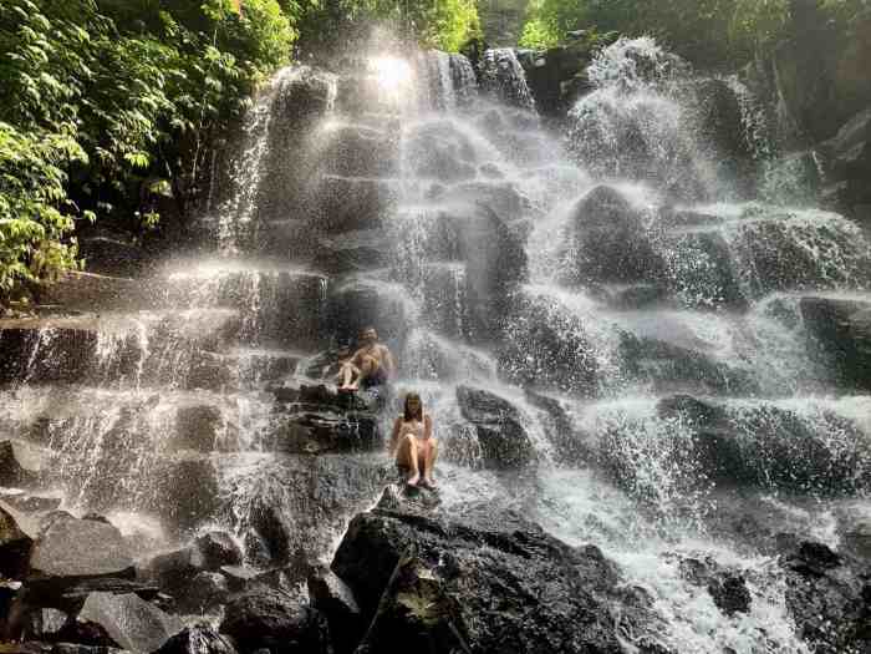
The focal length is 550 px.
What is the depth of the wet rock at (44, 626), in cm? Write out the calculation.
Edge pixels: (27, 624), (67, 624)
Real span ≈ 29.0 cm
Apparent span = 67 - 27 = 40 px
Distance = focal length × real span / apparent span = 550 × 29.0 / 40 = 398.8 cm
